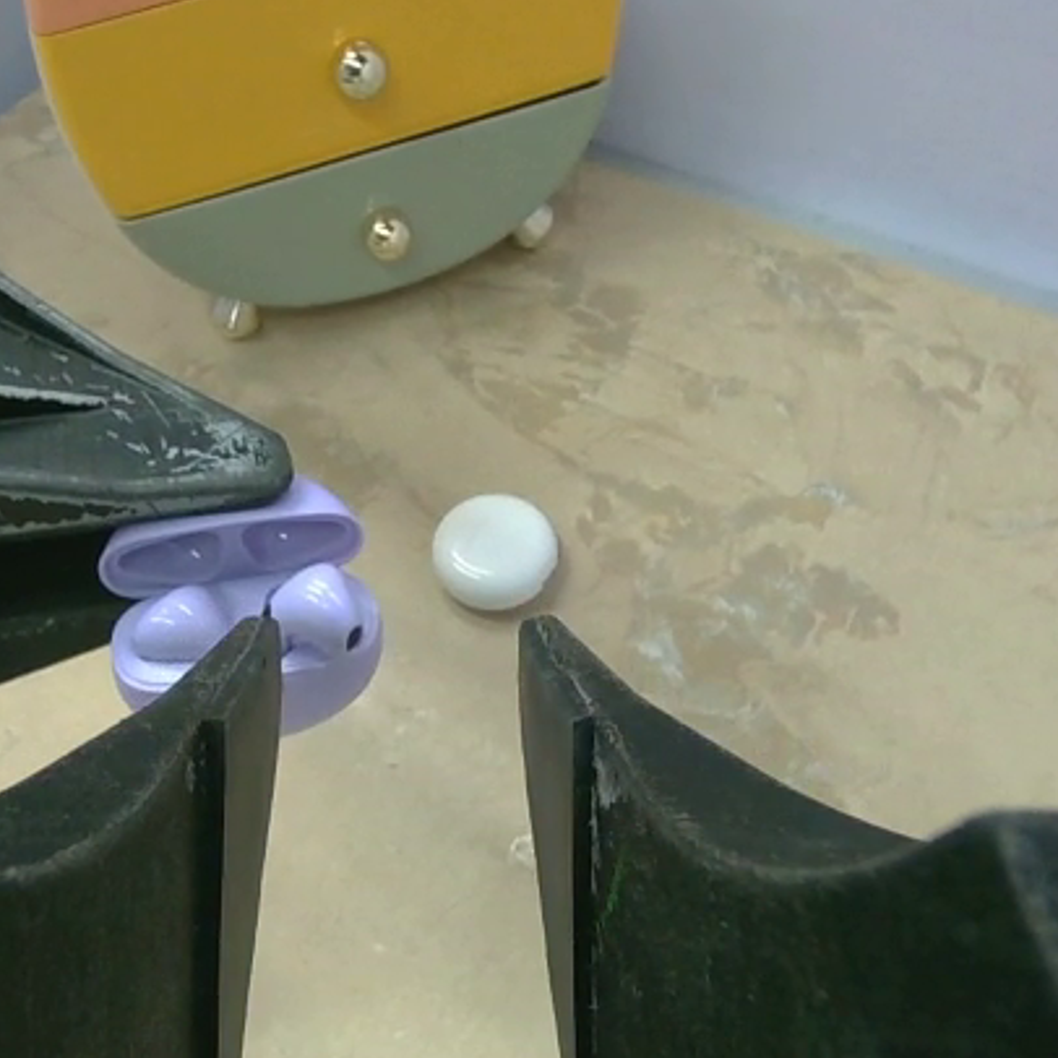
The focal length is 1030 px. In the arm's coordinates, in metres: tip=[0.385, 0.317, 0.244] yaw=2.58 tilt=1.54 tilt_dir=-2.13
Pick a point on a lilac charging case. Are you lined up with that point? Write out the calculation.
Lilac charging case: at (238, 556)
Going straight down, the gripper lands at: (498, 994)
Error right in the image ≈ -0.032 m
Error up in the image ≈ 0.030 m
Image right, in the arm's axes = (cos(yaw), sin(yaw)) = (cos(2.58), sin(2.58)) = (-0.846, 0.533)
Image up, in the arm's axes = (-sin(yaw), cos(yaw)) = (-0.533, -0.846)
Move = error right * image right + error up * image up = -0.032 * (-0.846, 0.533) + 0.030 * (-0.533, -0.846) = (0.011, -0.042) m
Target = tip + move = (0.385, 0.317) + (0.011, -0.042) = (0.396, 0.275) m
Length of the move = sqrt(0.011^2 + (-0.042)^2) = 0.043 m
Lined up (within 0.02 m)? 0.043 >= 0.02, so no
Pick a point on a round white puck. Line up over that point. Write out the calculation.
Round white puck: at (499, 543)
Going straight down, the gripper lands at: (498, 994)
Error right in the image ≈ 0.011 m
Error up in the image ≈ 0.159 m
Image right, in the arm's axes = (cos(yaw), sin(yaw)) = (cos(2.58), sin(2.58)) = (-0.846, 0.533)
Image up, in the arm's axes = (-sin(yaw), cos(yaw)) = (-0.533, -0.846)
Move = error right * image right + error up * image up = 0.011 * (-0.846, 0.533) + 0.159 * (-0.533, -0.846) = (-0.094, -0.129) m
Target = tip + move = (0.385, 0.317) + (-0.094, -0.129) = (0.291, 0.188) m
Length of the move = sqrt((-0.094)^2 + (-0.129)^2) = 0.160 m
Lined up before the move (within 0.02 m)? 0.160 >= 0.02, so no
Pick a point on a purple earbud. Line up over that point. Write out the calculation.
Purple earbud: at (314, 605)
Going straight down, the gripper lands at: (498, 994)
Error right in the image ≈ -0.018 m
Error up in the image ≈ 0.021 m
Image right, in the arm's axes = (cos(yaw), sin(yaw)) = (cos(2.58), sin(2.58)) = (-0.846, 0.533)
Image up, in the arm's axes = (-sin(yaw), cos(yaw)) = (-0.533, -0.846)
Move = error right * image right + error up * image up = -0.018 * (-0.846, 0.533) + 0.021 * (-0.533, -0.846) = (0.004, -0.027) m
Target = tip + move = (0.385, 0.317) + (0.004, -0.027) = (0.389, 0.290) m
Length of the move = sqrt(0.004^2 + (-0.027)^2) = 0.027 m
Lined up before the move (within 0.02 m)? 0.027 >= 0.02, so no
